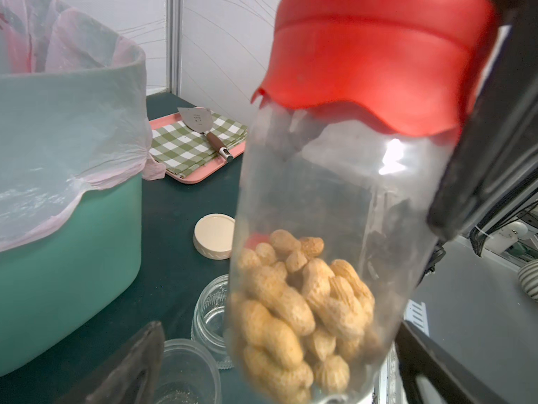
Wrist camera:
fingertips to the beige lid along approach axis = 269 mm
the beige lid lateral offset from the jaws = Left 108 mm
claw tip to the mint-green bin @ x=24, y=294 distance = 211 mm
